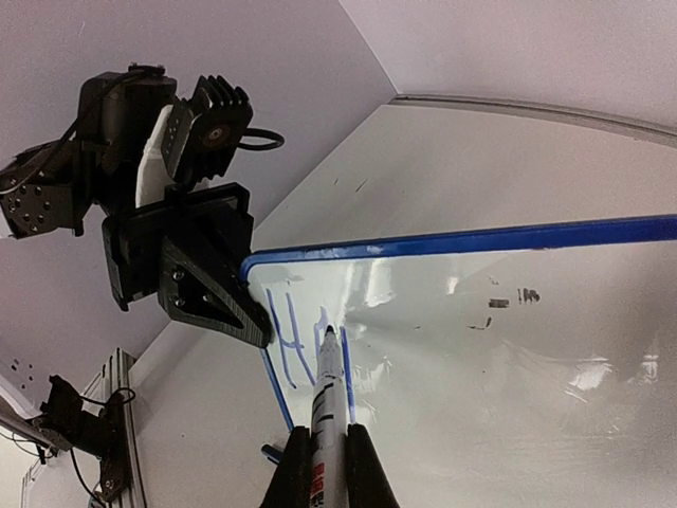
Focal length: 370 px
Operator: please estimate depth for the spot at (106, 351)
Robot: About 59.3 cm from the camera.
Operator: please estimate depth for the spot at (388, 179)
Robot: About 49.2 cm from the camera.
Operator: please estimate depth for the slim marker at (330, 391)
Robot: About 10.9 cm from the camera.
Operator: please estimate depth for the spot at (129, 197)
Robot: About 22.2 cm from the camera.
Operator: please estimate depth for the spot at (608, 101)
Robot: About 32.8 cm from the camera.
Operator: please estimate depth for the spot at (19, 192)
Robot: About 19.7 cm from the camera.
